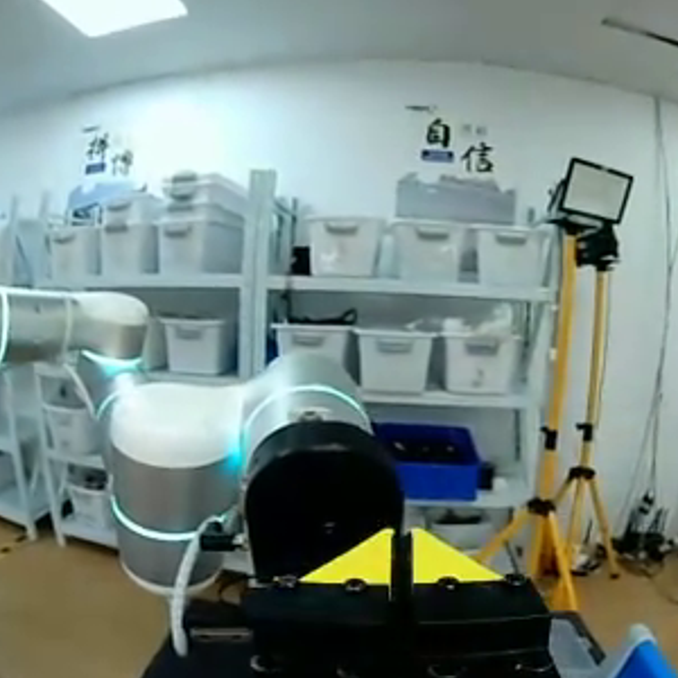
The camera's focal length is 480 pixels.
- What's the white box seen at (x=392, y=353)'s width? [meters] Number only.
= 0.25
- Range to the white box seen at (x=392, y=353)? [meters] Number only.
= 1.73
